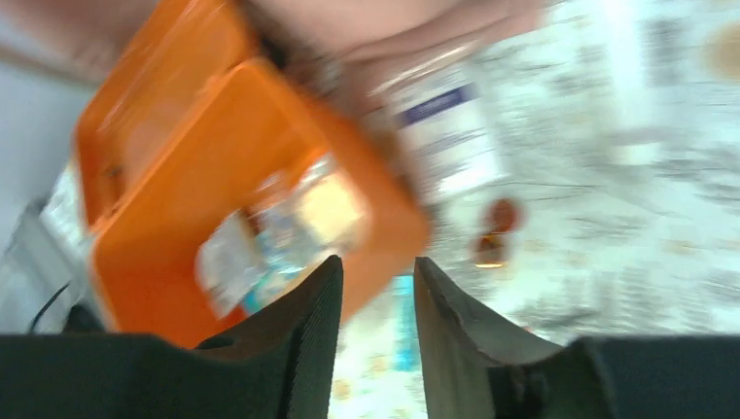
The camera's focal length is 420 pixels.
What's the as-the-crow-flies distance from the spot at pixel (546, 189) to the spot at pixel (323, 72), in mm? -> My estimate is 231 mm.
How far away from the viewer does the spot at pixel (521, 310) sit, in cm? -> Around 30 cm.
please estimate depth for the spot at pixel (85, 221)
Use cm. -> 35 cm.
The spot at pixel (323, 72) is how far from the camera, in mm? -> I'd say 403 mm.
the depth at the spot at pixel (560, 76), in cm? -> I'd estimate 30 cm.
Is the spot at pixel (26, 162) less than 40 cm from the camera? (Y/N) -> N
